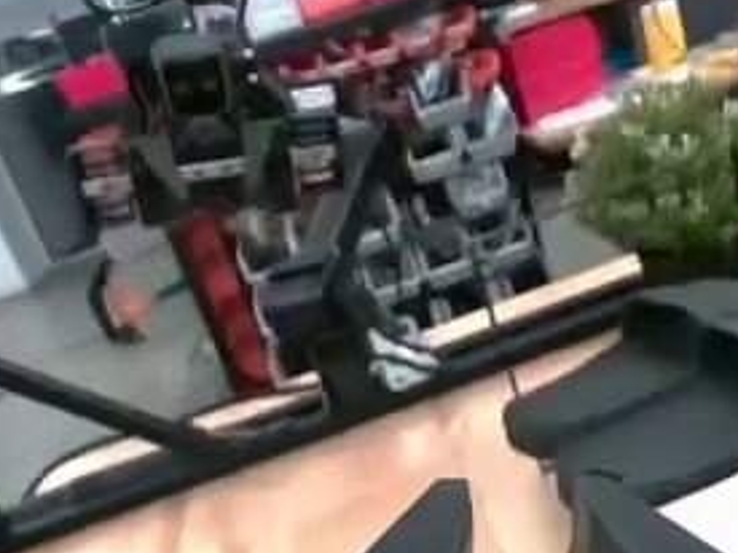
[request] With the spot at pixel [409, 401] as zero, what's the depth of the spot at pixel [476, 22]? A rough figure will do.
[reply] 1532 mm
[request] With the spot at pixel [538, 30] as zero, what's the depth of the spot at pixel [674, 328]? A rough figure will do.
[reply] -2011 mm
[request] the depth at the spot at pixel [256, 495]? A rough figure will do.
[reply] 747 mm
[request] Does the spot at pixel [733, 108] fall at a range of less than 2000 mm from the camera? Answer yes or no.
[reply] Yes
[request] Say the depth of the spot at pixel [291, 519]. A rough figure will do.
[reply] 683 mm
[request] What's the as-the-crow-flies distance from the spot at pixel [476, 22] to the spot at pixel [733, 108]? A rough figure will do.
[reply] 1733 mm
